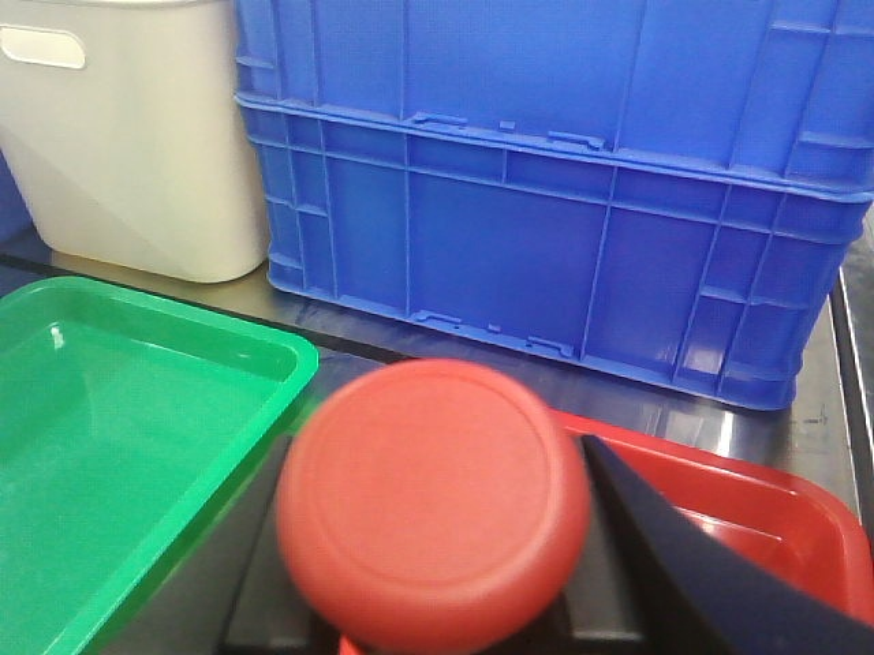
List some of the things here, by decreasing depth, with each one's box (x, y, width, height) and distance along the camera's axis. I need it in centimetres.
1. blue plastic crate: [0, 153, 30, 90], 64.6 cm
2. beige plastic bin: [0, 0, 268, 281], 50.8 cm
3. green plastic tray: [0, 277, 318, 378], 45.1 cm
4. blue plastic crate: [240, 101, 629, 307], 43.0 cm
5. red plastic tray: [556, 412, 318, 213], 37.3 cm
6. blue plastic crate: [236, 0, 638, 194], 36.5 cm

